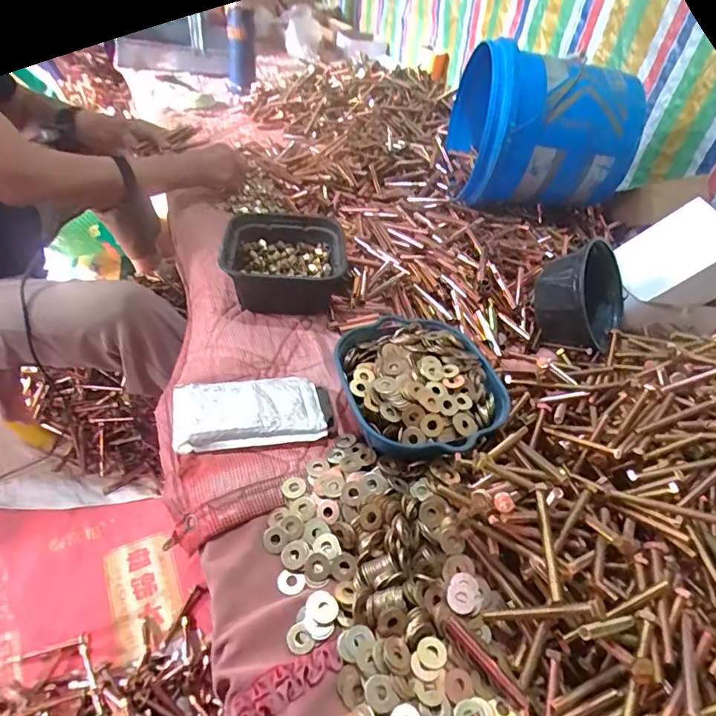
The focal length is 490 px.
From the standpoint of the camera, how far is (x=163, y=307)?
767 millimetres

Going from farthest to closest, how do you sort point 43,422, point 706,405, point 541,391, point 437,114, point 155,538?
point 437,114 → point 43,422 → point 155,538 → point 541,391 → point 706,405

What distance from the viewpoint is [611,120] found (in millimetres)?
785

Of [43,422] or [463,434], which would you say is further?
[43,422]

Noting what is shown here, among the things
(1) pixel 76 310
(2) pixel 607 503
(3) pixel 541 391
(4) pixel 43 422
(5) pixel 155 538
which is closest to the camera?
(2) pixel 607 503

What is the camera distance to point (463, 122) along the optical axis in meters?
0.982

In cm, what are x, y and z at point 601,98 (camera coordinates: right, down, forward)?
(38.8, -41.3, 77.2)

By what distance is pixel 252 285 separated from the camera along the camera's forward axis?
25.82 inches

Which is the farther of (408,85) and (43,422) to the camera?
(408,85)

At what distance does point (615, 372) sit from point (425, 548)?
15.72 inches

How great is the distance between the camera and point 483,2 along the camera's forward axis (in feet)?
4.868

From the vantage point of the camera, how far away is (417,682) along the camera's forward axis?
0.393 metres

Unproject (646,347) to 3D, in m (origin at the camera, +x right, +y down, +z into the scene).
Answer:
(0.422, -0.015, 0.710)

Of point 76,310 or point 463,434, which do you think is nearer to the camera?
point 463,434

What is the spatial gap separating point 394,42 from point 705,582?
2232mm

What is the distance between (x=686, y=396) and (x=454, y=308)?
0.330 meters

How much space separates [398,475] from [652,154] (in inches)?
38.09

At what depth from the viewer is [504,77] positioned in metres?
0.766

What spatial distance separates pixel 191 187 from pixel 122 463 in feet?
1.857

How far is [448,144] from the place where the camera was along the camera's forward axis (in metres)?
1.016

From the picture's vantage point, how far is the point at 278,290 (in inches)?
26.62

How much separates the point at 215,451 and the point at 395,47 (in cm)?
212.0

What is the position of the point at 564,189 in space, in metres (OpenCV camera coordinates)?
(0.367, -0.301, 0.865)
